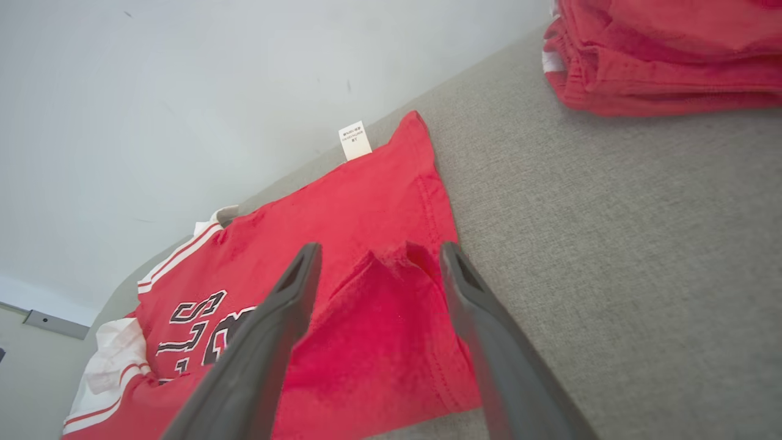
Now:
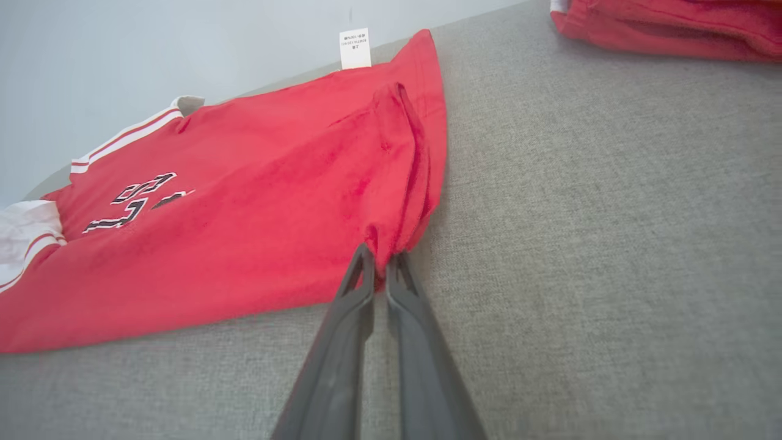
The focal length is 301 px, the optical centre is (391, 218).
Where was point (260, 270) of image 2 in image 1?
[319, 427]
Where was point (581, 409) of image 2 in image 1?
out of view
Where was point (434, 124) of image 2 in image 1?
[452, 237]
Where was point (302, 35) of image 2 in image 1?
[307, 115]
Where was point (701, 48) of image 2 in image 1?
[722, 105]
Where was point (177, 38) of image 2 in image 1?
[199, 145]
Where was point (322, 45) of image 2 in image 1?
[327, 118]
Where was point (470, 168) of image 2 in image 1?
[497, 287]
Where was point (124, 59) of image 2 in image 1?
[158, 173]
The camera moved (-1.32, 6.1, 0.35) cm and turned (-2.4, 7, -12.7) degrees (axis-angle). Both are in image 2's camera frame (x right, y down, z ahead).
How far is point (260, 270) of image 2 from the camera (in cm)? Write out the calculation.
Match in image 1: (319, 427)
Lens distortion: small
Without the rotation = (319, 427) rotated by (2.4, -7, 12.7) degrees = (237, 393)
Disparity in y = 393 − 270 = 123 px
Pixels from centre = 393 − 218 = 175 px
Depth = (focal length × move down − pixels from centre × move ahead) / disparity = (301 × 6.1 − 175 × 0.35) / 123 = (1836.1 − 61.25) / 123 = 1774.85 / 123 = 14.4 cm
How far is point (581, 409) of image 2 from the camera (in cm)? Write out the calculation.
Match in image 1: out of view, so can't triangulate
Estimated depth ≈ 8.9 cm
